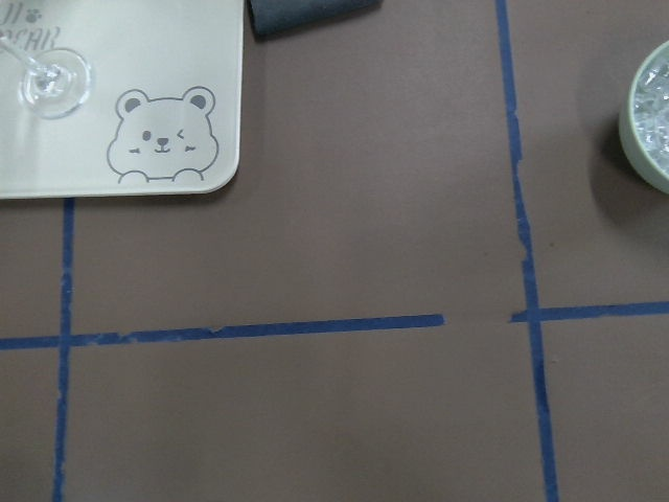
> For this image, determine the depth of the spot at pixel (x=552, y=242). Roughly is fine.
roughly 40cm
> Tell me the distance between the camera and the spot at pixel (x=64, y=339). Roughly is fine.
roughly 42cm
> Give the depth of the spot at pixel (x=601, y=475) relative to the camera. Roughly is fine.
roughly 37cm
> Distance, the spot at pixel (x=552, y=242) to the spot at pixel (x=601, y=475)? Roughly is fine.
roughly 18cm
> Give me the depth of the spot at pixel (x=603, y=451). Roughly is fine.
roughly 37cm
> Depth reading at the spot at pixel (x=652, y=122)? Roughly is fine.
roughly 38cm
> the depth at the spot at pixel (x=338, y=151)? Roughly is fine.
roughly 43cm
